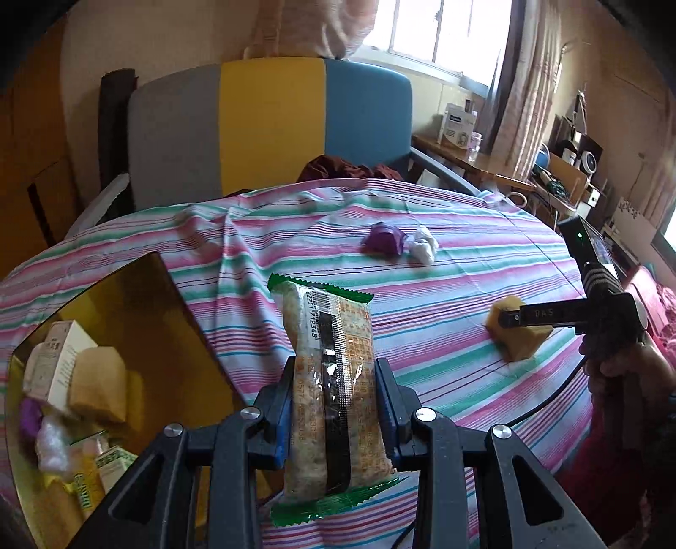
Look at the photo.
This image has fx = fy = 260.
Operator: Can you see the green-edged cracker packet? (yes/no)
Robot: yes
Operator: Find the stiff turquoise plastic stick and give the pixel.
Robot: not in the image
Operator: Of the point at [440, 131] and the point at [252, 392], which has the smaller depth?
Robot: the point at [252, 392]
